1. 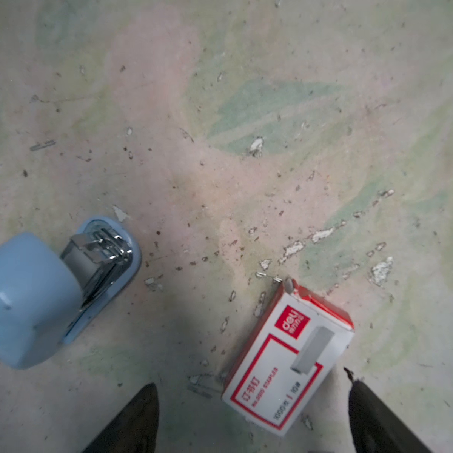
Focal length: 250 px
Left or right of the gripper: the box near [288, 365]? Right.
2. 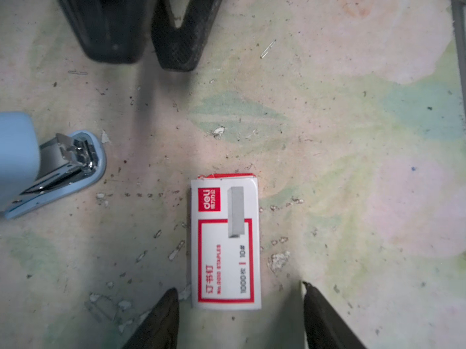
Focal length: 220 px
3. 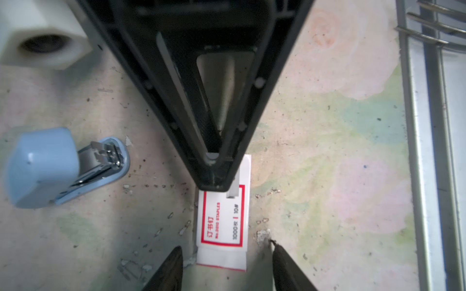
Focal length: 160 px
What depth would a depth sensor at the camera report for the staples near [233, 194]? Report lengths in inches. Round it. 4 inches.
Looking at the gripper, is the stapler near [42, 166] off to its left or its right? Left.
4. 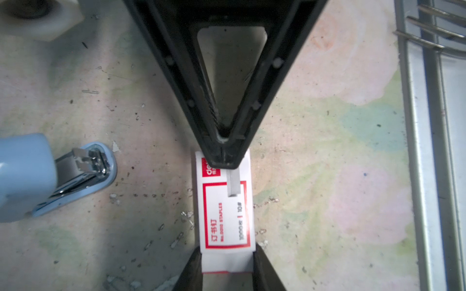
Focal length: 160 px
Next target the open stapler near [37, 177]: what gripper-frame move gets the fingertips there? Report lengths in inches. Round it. 3 inches left / 2 inches up / 0 inches back.
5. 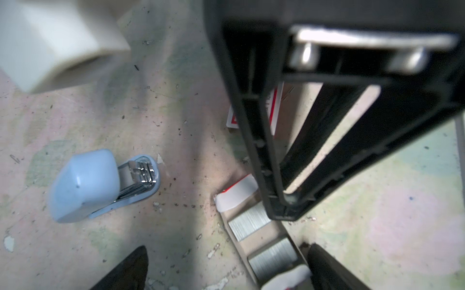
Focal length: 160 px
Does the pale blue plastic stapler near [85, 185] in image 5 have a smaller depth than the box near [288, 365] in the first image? Yes.
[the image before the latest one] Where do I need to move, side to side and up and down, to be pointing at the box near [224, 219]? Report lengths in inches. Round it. 0 inches left / 1 inch up.
